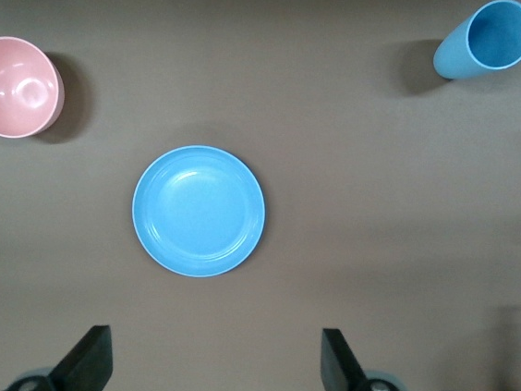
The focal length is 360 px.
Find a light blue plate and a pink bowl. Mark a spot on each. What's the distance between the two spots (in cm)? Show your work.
Light blue plate: pixel (199, 212), depth: about 55.1 cm
Pink bowl: pixel (11, 85), depth: about 52.8 cm
Offset across the image: about 33.6 cm
Depth offset = 55.1 - 52.8 = 2.3 cm
Total distance = sqrt(offset across the image^2 + depth offset^2) = sqrt(33.6^2 + 2.3^2) = 33.7 cm
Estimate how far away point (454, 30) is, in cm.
47.0
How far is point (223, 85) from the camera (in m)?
0.534
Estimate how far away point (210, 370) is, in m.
0.588
